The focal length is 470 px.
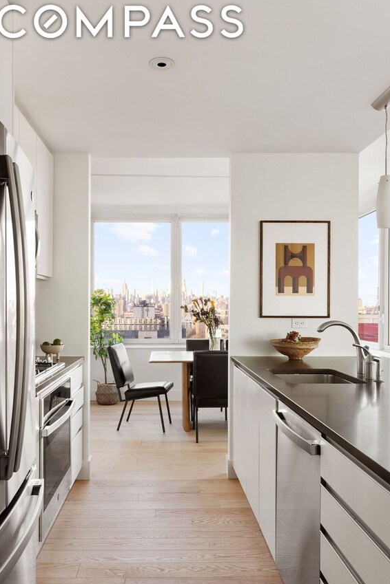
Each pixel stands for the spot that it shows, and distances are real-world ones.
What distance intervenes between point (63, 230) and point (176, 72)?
1609 mm

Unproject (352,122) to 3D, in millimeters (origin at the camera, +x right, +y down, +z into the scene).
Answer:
(997, -1073, 3061)

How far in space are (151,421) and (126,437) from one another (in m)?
0.73

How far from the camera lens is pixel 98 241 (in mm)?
6647

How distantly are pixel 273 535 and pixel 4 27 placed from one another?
2392 mm

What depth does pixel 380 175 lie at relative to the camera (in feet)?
15.5

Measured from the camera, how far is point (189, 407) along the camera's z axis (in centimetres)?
481

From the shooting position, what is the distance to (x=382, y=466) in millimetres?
1048

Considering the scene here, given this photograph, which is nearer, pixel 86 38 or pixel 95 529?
pixel 86 38

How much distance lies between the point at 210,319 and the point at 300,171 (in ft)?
6.58

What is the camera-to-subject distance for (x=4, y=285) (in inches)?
45.9

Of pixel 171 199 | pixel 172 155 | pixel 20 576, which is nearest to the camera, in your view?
pixel 20 576

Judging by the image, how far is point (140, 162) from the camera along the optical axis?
4.59 m

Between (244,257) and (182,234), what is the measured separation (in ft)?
10.4

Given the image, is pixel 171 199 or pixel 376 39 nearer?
pixel 376 39

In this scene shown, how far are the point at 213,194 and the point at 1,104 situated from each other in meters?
4.37

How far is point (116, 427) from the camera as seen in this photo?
4.88 metres

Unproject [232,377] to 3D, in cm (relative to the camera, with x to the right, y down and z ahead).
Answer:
(28, 64, 354)

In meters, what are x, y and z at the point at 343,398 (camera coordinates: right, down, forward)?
(0.58, 0.42, 1.87)

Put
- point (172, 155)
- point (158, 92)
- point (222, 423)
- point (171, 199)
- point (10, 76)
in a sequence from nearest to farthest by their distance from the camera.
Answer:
point (10, 76)
point (158, 92)
point (172, 155)
point (222, 423)
point (171, 199)

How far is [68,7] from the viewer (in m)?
1.90

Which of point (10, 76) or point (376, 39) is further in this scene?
point (376, 39)

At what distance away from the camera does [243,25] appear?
201 cm
